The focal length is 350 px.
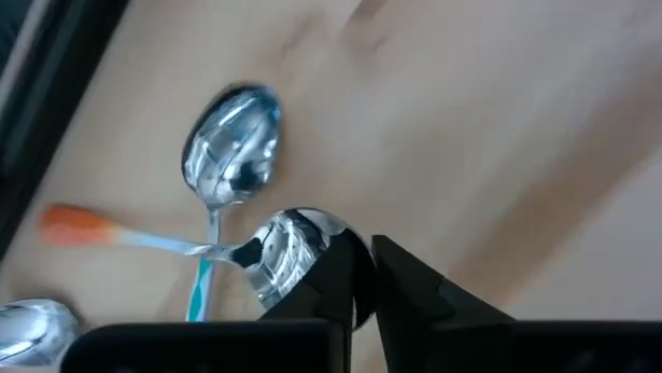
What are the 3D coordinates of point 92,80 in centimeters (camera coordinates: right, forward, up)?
(-11.9, 17.2, 5.3)

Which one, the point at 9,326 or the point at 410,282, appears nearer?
the point at 410,282

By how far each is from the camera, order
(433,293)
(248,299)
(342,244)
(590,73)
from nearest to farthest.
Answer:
(433,293)
(342,244)
(590,73)
(248,299)

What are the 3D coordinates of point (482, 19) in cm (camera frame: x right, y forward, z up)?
(6.0, 13.7, 6.5)

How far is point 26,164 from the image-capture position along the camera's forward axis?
182mm

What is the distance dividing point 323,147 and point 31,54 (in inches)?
5.69

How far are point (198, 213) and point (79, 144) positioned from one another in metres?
0.074

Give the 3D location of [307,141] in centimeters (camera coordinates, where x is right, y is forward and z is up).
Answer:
(-1.1, 15.7, 2.0)

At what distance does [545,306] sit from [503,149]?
70 millimetres

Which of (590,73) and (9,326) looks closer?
(590,73)

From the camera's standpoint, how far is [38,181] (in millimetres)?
187

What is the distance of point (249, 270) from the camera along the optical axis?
0.151 m

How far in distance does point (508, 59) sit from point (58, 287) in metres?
0.256

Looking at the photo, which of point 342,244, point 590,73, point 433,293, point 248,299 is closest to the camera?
point 433,293

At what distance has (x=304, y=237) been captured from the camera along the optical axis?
14.1 centimetres

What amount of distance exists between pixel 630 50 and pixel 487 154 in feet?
0.203

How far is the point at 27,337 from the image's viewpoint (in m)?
0.186

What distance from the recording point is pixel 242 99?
0.155 meters

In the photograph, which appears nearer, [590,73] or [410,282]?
[410,282]

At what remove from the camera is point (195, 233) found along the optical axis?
17.4 centimetres

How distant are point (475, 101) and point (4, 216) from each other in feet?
0.816

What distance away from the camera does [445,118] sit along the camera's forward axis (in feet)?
0.474

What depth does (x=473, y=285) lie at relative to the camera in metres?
0.152
